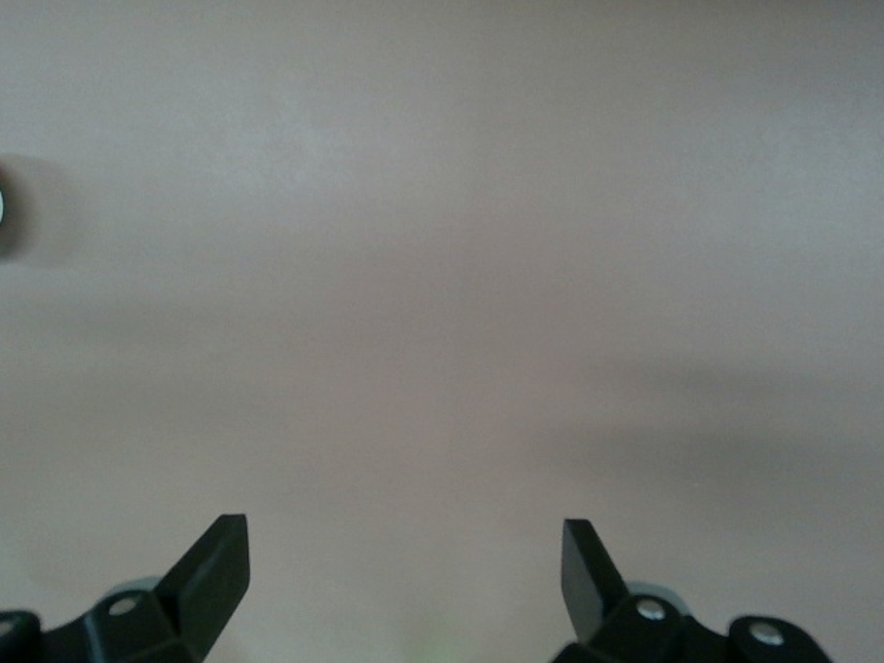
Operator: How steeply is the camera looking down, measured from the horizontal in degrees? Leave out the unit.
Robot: 78
